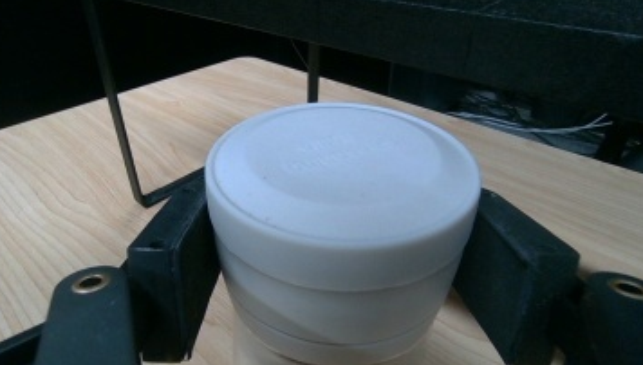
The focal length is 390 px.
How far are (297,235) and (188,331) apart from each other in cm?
3.0

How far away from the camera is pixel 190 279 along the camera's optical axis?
7.5cm

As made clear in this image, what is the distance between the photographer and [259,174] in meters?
0.078

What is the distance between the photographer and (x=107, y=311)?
5.9 cm

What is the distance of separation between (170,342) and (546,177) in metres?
0.348

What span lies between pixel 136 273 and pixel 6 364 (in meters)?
0.023

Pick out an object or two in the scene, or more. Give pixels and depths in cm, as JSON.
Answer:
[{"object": "lid", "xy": [340, 187], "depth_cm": 7.6}]

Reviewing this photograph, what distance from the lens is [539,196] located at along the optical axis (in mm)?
320

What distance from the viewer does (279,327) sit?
7.6 centimetres

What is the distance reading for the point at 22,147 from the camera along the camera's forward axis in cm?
36.8

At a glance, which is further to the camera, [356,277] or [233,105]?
[233,105]

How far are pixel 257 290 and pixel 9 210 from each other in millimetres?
312

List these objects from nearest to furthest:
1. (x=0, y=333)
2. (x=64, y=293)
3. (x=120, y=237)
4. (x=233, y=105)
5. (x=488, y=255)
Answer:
(x=64, y=293) < (x=488, y=255) < (x=0, y=333) < (x=120, y=237) < (x=233, y=105)

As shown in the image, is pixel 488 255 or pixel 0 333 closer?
pixel 488 255

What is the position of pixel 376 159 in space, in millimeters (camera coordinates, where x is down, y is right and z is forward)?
(-5, 12, 85)

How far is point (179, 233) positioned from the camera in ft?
0.238

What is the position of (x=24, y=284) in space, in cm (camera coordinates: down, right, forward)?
(6.3, -18.4, 23.0)

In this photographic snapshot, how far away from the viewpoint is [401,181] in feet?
0.258
